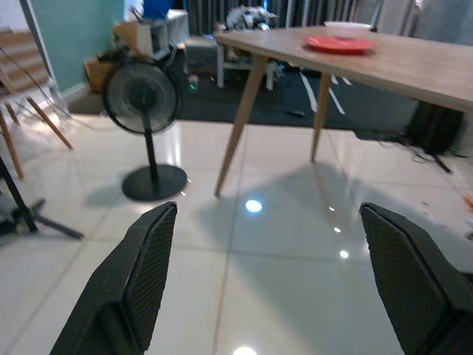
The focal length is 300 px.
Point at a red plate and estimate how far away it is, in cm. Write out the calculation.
Location: (341, 44)
Edge pixels: (304, 42), (373, 48)
Apparent span = √((373 − 304)² + (48 − 42)²) = 69 px
Physical span ≈ 17.5 cm
Depth = focal length × physical span ÷ apparent span = 300 × 17.5 ÷ 69 = 76.1 cm
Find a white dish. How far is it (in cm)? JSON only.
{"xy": [347, 28], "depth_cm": 87.4}
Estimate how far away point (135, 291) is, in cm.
6.9
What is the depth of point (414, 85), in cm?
54.0
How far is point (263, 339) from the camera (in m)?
0.79
